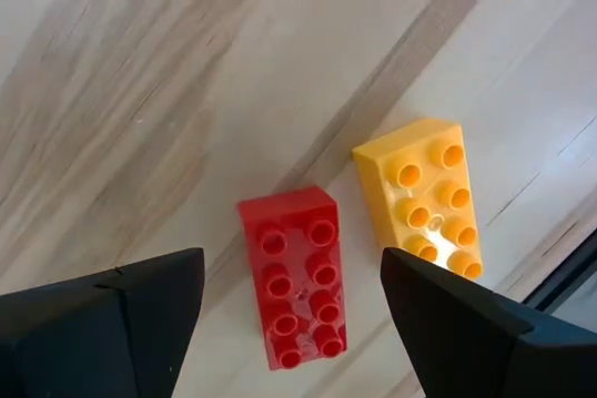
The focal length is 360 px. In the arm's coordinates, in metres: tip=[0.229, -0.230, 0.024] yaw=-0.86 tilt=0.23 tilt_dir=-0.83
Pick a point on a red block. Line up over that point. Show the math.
Red block: pixel (292, 232)
Where the gripper would land: (279, 239)
Gap right in the image ≈ 0.005 m
Gap up in the image ≈ 0.001 m
Image right, in the arm's axes = (cos(yaw), sin(yaw)) = (cos(-0.86), sin(-0.86)) = (0.652, -0.758)
Image up, in the arm's axes = (-sin(yaw), cos(yaw)) = (0.758, 0.652)
Move = gap right · image right + gap up · image up = 0.005 · (0.652, -0.758) + 0.001 · (0.758, 0.652) = (0.004, -0.003) m
Goal = tip + move = (0.229, -0.230) + (0.004, -0.003) = (0.233, -0.233) m
Distance to move = √(0.004² + (-0.003)²) = 0.005 m
Already lined up (within 0.02 m)? 0.005 < 0.02, so yes
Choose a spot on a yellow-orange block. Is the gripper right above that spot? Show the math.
Yellow-orange block: pixel (412, 167)
Where the gripper would land: (279, 239)
Gap right in the image ≈ 0.051 m
Gap up in the image ≈ 0.022 m
Image right, in the arm's axes = (cos(yaw), sin(yaw)) = (cos(-0.86), sin(-0.86)) = (0.652, -0.758)
Image up, in the arm's axes = (-sin(yaw), cos(yaw)) = (0.758, 0.652)
Move = gap right · image right + gap up · image up = 0.051 · (0.652, -0.758) + 0.022 · (0.758, 0.652) = (0.050, -0.024) m
Goal = tip + move = (0.229, -0.230) + (0.050, -0.024) = (0.279, -0.254) m
Distance to move = √(0.050² + (-0.024)²) = 0.055 m
Lined up (within 0.02 m)? 0.055 ≥ 0.02, so no
